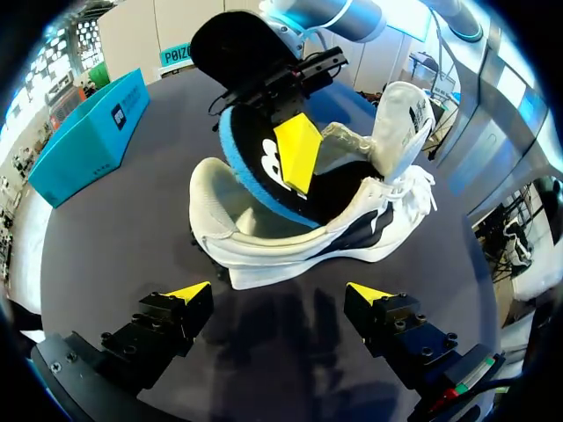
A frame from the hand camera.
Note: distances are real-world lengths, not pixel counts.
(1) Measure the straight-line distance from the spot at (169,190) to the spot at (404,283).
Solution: about 341 millimetres
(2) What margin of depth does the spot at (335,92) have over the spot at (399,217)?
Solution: about 266 millimetres
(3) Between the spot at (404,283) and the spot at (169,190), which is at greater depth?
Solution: the spot at (169,190)
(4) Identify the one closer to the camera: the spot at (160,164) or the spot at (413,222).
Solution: the spot at (413,222)
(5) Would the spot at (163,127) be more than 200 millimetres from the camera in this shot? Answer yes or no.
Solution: yes
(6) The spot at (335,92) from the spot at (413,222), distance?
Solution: about 442 millimetres
